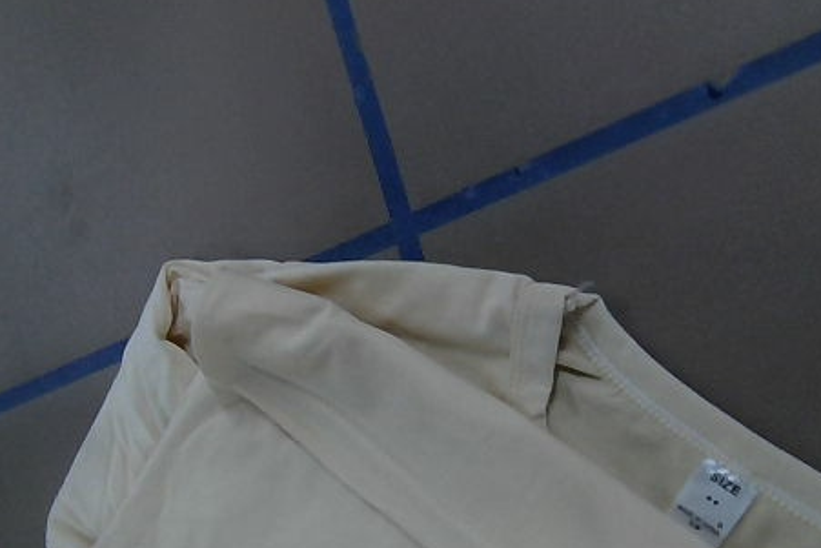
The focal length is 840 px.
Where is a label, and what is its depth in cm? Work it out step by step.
Position in the image: (714, 501)
Opposite edges: (694, 527), (735, 472)
Apparent span = sqrt((735 - 694)^2 + (527 - 472)^2) = 69 px
True span: about 2.4 cm
Distance = focal length * true span / apparent span = 840 * 2.4 / 69 = 29.2 cm
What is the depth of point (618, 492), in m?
0.30
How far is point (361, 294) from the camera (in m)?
0.34
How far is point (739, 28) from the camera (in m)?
0.28
